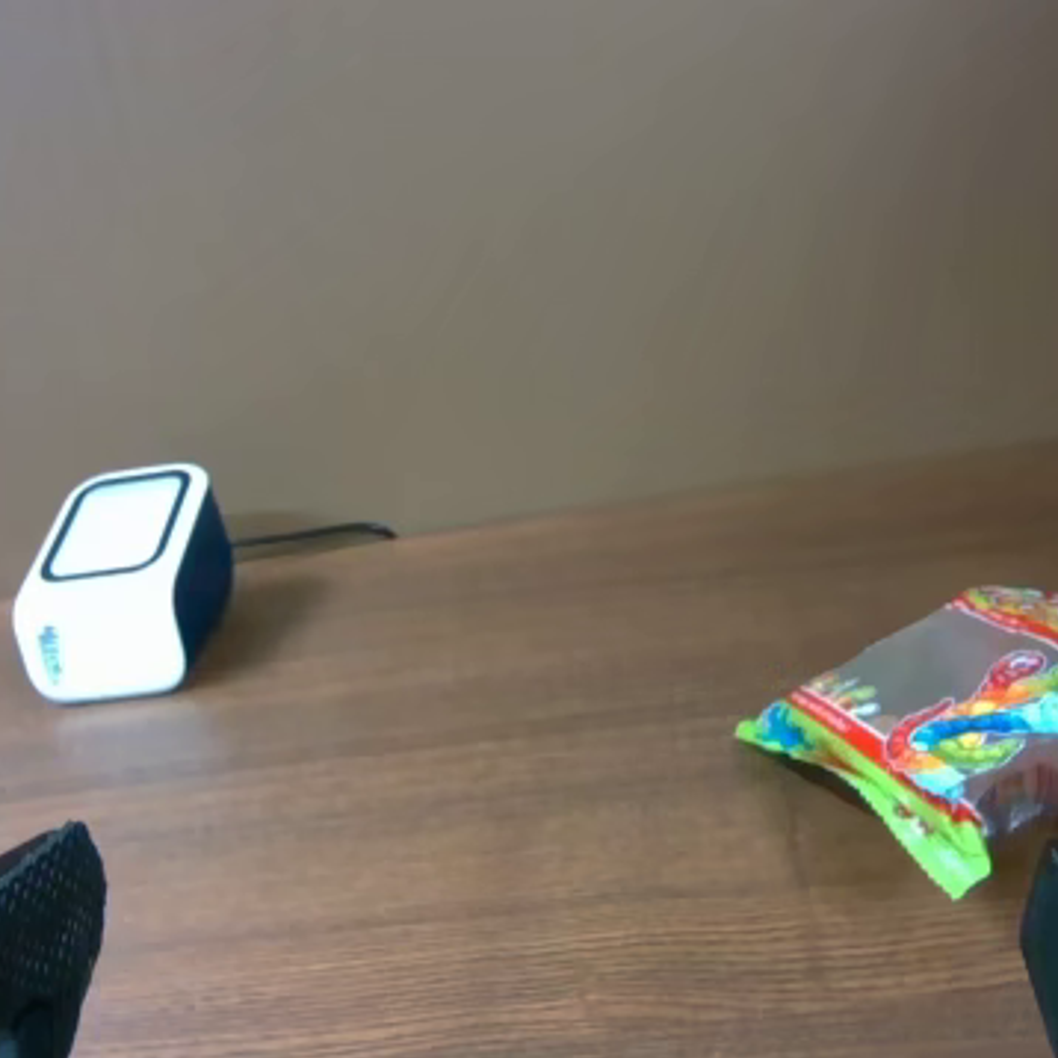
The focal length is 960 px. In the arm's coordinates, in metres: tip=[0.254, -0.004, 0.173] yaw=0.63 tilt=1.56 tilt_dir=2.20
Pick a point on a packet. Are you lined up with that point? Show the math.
Packet: at (1009, 707)
Going straight down, the gripper lands: below the image
Offset right in the image ≈ 0.125 m
Offset up in the image ≈ 0.184 m
Image right, in the arm's axes = (cos(yaw), sin(yaw)) = (cos(0.63), sin(0.63)) = (0.808, 0.589)
Image up, in the arm's axes = (-sin(yaw), cos(yaw)) = (-0.589, 0.808)
Move = offset right × image right + offset up × image up = 0.125 × (0.808, 0.589) + 0.184 × (-0.589, 0.808) = (-0.007, 0.222) m
Target = tip + move = (0.254, -0.004) + (-0.007, 0.222) = (0.247, 0.218) m
Distance to move = √((-0.007)² + 0.222²) = 0.222 m
Lined up (within 0.02 m)? 0.222 ≥ 0.02, so no
